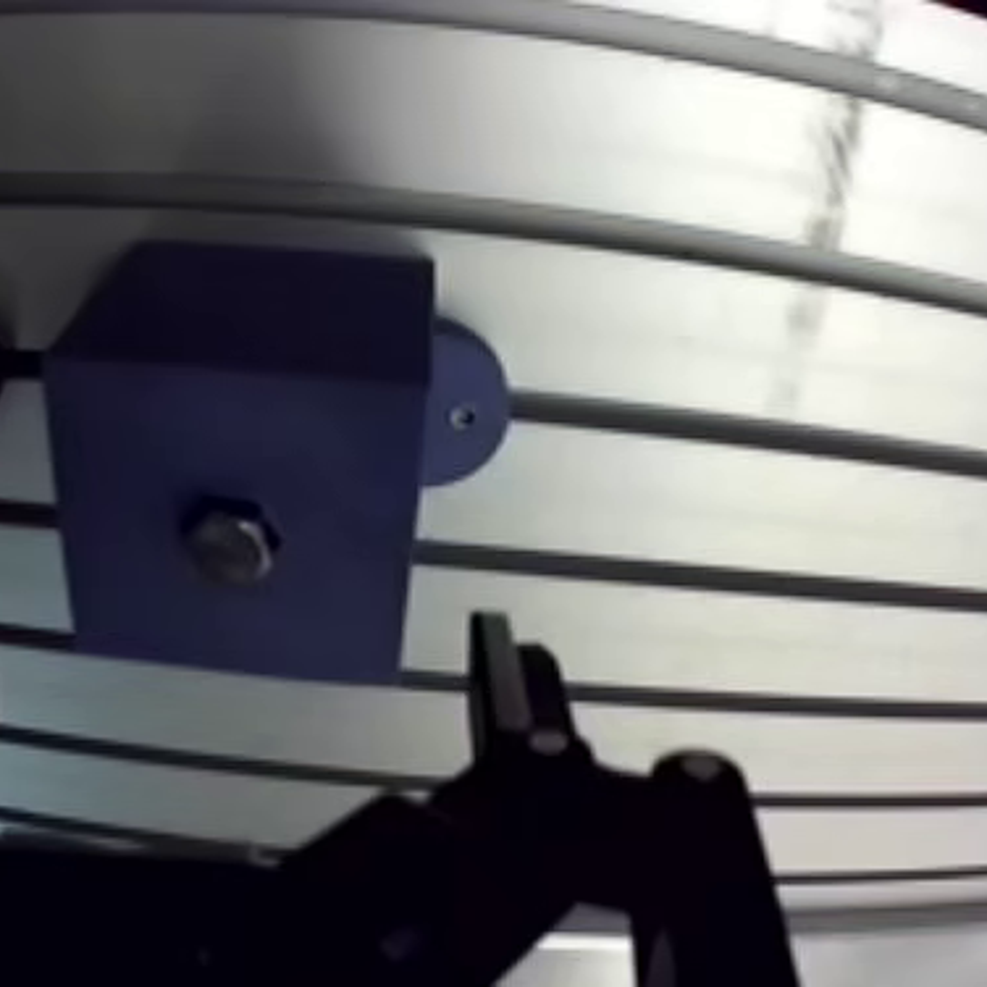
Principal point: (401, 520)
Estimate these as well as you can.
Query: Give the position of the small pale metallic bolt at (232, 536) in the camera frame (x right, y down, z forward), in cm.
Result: (-3.3, 0.3, 19.6)
